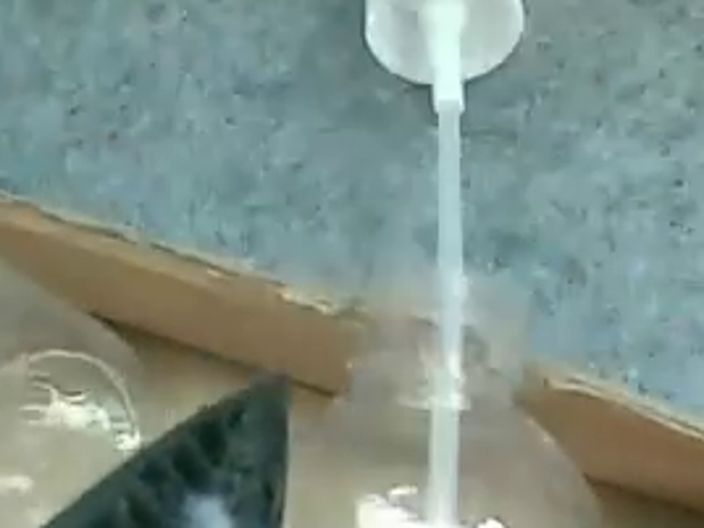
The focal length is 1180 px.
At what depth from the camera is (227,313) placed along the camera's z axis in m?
0.157

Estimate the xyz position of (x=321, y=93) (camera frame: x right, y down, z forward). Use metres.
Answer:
(-0.005, -0.028, 0.194)

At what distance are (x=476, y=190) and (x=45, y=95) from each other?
74 mm

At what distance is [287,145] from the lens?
0.192 m

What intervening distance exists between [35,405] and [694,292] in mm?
100

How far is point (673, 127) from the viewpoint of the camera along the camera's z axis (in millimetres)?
185

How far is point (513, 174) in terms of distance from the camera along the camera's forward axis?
0.611ft

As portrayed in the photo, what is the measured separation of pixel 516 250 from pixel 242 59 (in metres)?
0.056

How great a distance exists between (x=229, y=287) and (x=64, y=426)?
0.155 feet

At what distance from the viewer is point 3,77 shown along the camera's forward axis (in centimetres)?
20.2

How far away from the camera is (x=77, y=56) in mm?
202

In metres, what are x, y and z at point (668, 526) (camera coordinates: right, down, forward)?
(0.044, 0.037, 0.167)

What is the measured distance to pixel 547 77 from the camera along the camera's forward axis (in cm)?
19.0

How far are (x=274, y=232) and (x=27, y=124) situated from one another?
0.047 meters

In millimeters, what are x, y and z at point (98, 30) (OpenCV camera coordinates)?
(-43, -40, 203)

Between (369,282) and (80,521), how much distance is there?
0.089m

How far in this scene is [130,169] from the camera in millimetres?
195

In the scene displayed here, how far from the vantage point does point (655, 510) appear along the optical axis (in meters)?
0.167
